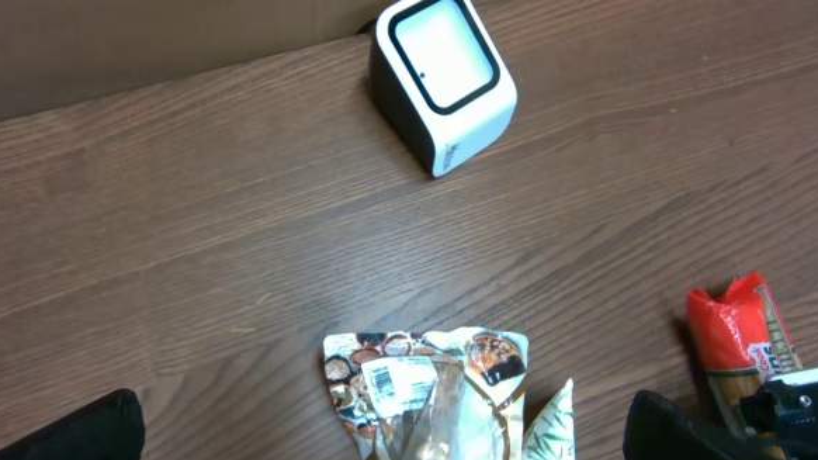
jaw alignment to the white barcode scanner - 2.0 in right, then 1.4 in up.
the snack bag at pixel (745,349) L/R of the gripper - Right.
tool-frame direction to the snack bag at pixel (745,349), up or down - Down.
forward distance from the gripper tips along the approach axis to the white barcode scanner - 11.9 in.
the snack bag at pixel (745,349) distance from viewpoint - 13.2 in.
